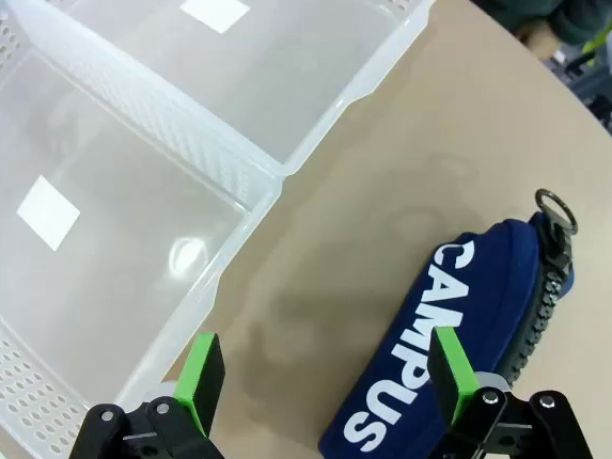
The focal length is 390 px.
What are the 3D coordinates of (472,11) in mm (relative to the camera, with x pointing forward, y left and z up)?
(313, -162, 216)

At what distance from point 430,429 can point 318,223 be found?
15.2 cm

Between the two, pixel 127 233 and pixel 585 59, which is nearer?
pixel 127 233

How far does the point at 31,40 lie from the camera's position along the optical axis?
0.244m

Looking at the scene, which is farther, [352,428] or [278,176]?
[352,428]

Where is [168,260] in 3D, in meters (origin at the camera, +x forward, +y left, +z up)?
(0.248, 0.092, -0.021)

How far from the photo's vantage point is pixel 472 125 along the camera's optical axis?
11.50 inches

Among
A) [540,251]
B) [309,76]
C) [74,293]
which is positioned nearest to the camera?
[540,251]

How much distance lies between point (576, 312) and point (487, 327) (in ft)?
0.570

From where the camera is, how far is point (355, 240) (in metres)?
0.267

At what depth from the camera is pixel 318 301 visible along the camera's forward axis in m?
0.258

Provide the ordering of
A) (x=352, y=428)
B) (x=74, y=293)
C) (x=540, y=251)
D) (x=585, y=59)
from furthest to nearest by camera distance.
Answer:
(x=585, y=59) → (x=74, y=293) → (x=352, y=428) → (x=540, y=251)

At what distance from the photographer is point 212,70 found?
270 millimetres

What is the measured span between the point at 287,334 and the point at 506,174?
8.53 inches

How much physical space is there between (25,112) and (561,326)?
0.488 meters

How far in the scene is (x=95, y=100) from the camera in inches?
10.09

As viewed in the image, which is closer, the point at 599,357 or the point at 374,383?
the point at 374,383

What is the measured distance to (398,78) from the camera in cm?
29.0

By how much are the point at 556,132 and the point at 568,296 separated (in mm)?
153

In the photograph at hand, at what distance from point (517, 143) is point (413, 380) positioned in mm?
221

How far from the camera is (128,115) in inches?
10.01

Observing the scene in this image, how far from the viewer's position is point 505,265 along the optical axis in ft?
0.632

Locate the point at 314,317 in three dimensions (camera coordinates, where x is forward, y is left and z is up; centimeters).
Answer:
(25.6, -0.6, -5.9)
